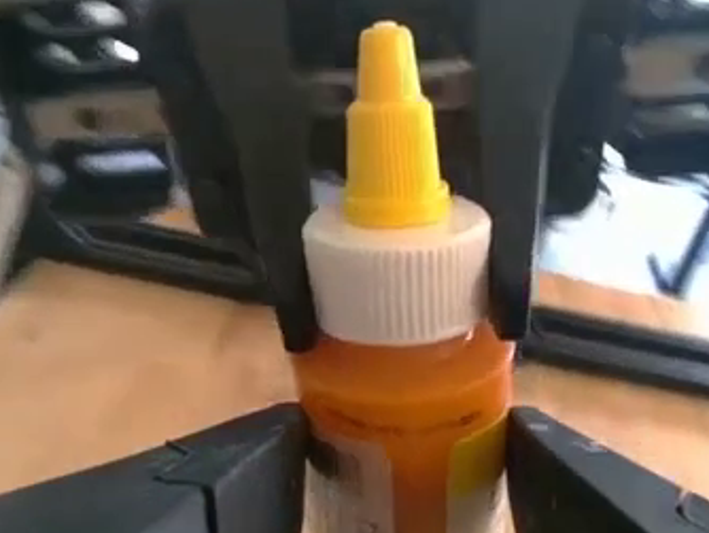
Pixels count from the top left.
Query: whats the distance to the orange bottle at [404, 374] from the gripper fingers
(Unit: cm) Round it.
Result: 2 cm
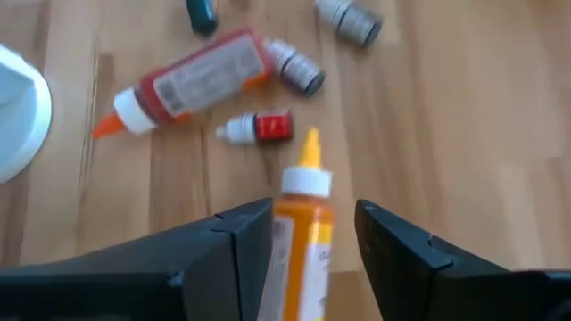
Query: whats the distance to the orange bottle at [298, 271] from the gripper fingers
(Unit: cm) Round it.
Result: 5 cm
